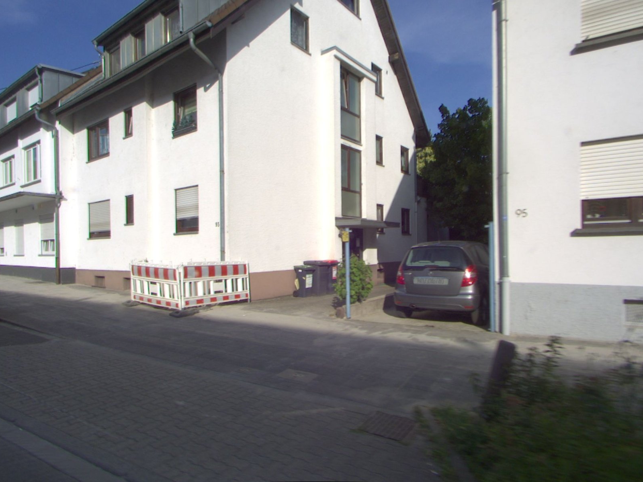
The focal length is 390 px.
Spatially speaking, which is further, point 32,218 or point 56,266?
point 32,218

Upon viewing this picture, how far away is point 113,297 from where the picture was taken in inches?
444

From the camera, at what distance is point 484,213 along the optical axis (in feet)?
55.0

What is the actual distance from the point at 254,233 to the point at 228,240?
2.86 feet

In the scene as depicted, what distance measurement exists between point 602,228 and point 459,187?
11.0 m

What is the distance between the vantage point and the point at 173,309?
9.67 metres

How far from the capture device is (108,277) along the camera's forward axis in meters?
13.7

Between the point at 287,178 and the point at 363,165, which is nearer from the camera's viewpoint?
the point at 287,178

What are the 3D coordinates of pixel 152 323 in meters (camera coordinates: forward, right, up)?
(7.97, -3.44, -1.61)

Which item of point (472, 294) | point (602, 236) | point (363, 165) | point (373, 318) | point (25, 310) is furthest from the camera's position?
point (363, 165)

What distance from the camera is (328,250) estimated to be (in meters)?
13.2

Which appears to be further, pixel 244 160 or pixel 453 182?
pixel 453 182

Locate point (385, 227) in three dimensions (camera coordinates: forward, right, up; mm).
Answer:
(14643, 2379, 480)

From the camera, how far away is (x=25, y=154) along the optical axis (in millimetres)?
17447

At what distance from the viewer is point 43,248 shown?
54.5 feet

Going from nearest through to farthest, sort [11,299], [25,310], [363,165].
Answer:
[25,310]
[11,299]
[363,165]

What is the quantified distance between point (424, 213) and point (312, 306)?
39.8 feet

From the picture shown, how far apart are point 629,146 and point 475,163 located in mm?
11502

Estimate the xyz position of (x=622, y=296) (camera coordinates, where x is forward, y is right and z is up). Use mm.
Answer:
(5857, 4436, -787)

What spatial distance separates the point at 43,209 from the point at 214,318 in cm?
1251

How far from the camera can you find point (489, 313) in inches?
304

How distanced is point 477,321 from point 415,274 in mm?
1389

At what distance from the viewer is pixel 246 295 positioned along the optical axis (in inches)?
408
